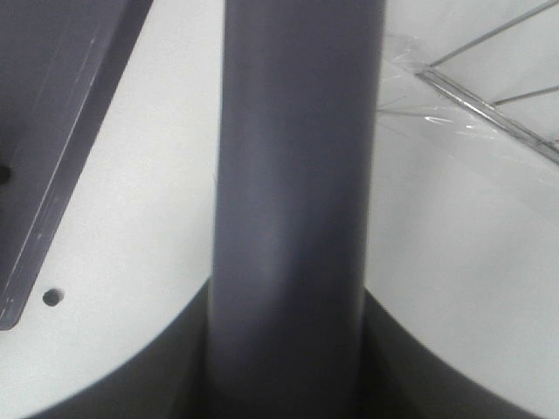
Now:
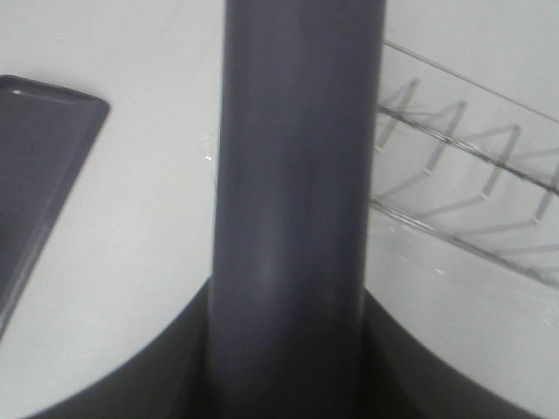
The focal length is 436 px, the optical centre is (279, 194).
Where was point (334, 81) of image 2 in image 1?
moved
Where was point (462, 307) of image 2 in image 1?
out of view
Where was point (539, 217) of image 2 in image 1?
out of view
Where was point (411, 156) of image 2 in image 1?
out of view
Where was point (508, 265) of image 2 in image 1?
out of view
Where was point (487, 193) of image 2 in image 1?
out of view
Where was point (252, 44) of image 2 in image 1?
moved
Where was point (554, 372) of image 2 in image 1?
out of view
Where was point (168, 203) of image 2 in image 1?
hidden
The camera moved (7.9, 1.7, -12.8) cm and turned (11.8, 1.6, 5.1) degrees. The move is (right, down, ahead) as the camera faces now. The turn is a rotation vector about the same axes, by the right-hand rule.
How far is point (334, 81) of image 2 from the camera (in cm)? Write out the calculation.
Match in image 1: it moved, so can't triangulate
Depth ≈ 8.1 cm
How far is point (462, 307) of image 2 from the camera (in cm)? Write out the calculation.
Match in image 1: out of view, so can't triangulate
Depth ≈ 37.2 cm
